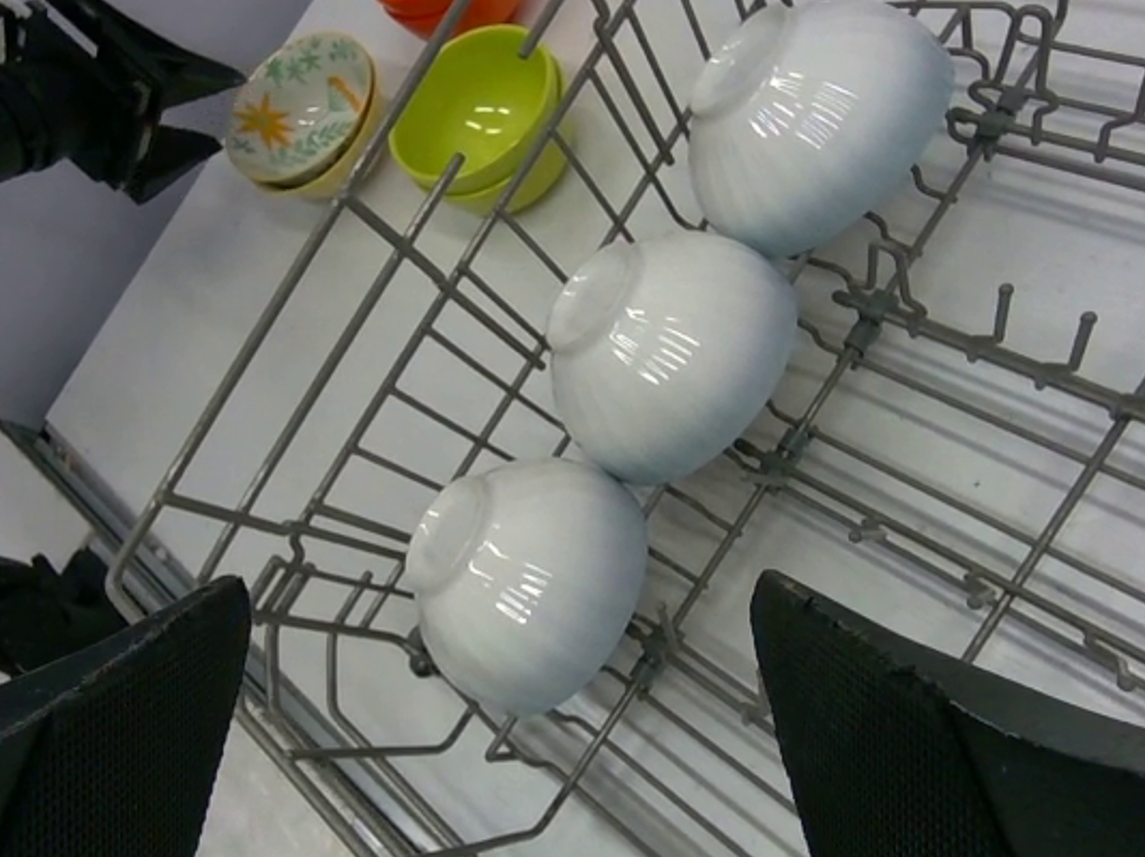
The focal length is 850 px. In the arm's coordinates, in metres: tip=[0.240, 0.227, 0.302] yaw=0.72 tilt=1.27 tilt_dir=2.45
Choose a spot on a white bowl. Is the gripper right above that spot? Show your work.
White bowl: pixel (823, 99)
Spot straight below the gripper: (794, 695)
Gap right in the image ≈ 0.059 m
Gap up in the image ≈ 0.220 m
Image right, in the arm's axes = (cos(yaw), sin(yaw)) = (cos(0.72), sin(0.72)) = (0.752, 0.659)
Image up, in the arm's axes = (-sin(yaw), cos(yaw)) = (-0.659, 0.752)
Move = gap right × image right + gap up × image up = 0.059 × (0.752, 0.659) + 0.220 × (-0.659, 0.752) = (-0.101, 0.204) m
Target = tip + move = (0.240, 0.227) + (-0.101, 0.204) = (0.139, 0.431) m
Length of the move = √((-0.101)² + 0.204²) = 0.228 m
Lined up (within 0.02 m)? 0.228 ≥ 0.02, so no
